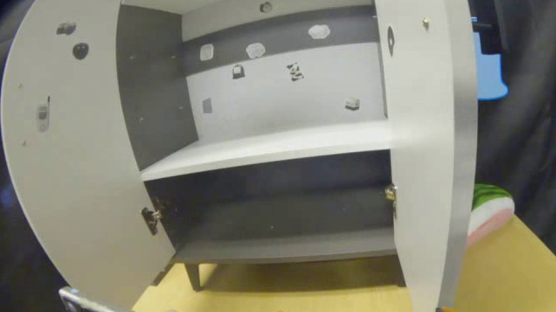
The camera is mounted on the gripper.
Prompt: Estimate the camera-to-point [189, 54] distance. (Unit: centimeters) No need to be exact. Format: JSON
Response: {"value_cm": 70}

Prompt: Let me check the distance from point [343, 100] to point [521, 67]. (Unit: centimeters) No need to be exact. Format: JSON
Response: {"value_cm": 56}

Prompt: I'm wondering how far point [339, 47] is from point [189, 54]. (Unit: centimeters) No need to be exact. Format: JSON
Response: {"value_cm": 40}

